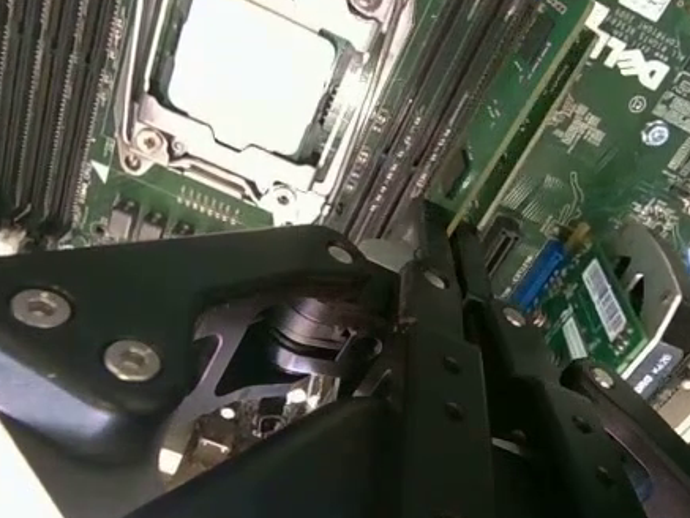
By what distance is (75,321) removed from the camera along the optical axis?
0.077 m

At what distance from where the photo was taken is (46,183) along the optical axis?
223 mm

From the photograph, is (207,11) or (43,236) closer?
(207,11)

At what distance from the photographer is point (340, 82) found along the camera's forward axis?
0.190m

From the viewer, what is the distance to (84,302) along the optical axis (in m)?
0.081

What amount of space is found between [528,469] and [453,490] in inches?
0.98

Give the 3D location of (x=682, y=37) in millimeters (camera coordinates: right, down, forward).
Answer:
(98, -64, 175)

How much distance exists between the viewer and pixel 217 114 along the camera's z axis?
0.198 meters

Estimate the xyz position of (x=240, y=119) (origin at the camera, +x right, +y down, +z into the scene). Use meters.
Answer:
(-0.032, -0.043, 0.197)

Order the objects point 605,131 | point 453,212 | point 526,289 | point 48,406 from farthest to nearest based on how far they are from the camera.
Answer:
1. point 526,289
2. point 605,131
3. point 453,212
4. point 48,406

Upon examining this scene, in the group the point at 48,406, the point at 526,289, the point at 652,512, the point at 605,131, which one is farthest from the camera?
the point at 526,289

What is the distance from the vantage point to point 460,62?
18.5 centimetres

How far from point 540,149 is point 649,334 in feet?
0.243

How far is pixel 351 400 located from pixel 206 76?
0.133m

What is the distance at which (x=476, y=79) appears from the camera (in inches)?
7.35

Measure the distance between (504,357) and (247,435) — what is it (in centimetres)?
17.6

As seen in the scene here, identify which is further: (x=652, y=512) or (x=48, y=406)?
(x=652, y=512)

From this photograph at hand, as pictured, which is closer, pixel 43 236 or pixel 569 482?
pixel 569 482

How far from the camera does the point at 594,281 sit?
177 mm

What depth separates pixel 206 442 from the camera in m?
0.259

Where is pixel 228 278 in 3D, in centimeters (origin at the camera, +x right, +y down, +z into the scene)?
(-1.8, 0.3, 9.8)

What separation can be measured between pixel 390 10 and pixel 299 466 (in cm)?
14.3
